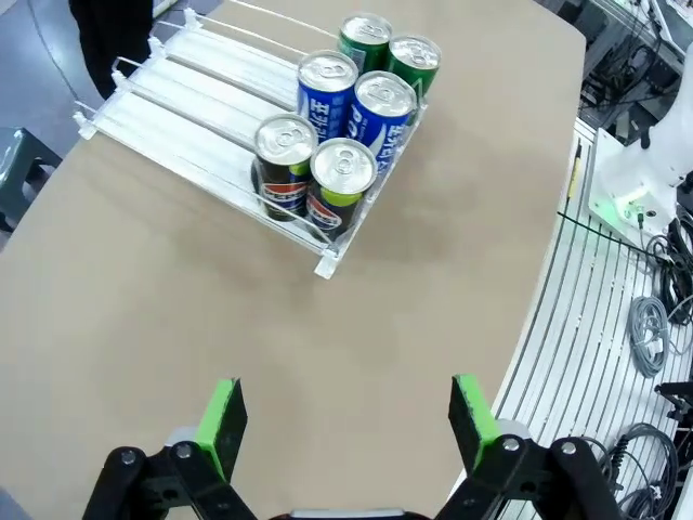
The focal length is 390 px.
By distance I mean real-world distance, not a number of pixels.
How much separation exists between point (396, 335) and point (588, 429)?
1.402 ft

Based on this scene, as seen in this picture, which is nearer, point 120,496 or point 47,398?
point 120,496

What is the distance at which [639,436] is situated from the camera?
518 millimetres

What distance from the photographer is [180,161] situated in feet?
1.344

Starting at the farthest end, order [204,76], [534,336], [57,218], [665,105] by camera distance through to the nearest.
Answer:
1. [665,105]
2. [534,336]
3. [204,76]
4. [57,218]

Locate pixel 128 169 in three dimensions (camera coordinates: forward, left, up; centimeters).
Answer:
(40.3, 26.2, 11.0)

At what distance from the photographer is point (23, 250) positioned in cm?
35.4

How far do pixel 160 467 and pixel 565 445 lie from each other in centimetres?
11.5

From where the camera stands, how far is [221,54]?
46.6cm

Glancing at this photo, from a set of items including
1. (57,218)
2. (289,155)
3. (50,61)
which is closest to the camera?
(289,155)

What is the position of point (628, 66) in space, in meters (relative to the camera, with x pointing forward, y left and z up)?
(1.769, -1.754, 1.228)

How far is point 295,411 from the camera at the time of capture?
0.357 m

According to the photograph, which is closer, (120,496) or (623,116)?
(120,496)

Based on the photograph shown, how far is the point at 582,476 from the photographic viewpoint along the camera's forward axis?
0.078m

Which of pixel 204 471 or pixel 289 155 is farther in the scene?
pixel 289 155

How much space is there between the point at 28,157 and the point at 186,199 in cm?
104.4

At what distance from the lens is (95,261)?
0.367 m

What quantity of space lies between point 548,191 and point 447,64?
23.9cm

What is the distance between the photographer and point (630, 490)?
0.496 metres

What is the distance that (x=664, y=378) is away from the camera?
57.2 centimetres

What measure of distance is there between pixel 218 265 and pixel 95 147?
0.778ft

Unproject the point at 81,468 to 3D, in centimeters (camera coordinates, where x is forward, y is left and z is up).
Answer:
(30.0, 28.1, -21.7)

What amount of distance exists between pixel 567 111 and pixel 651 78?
1.467 meters
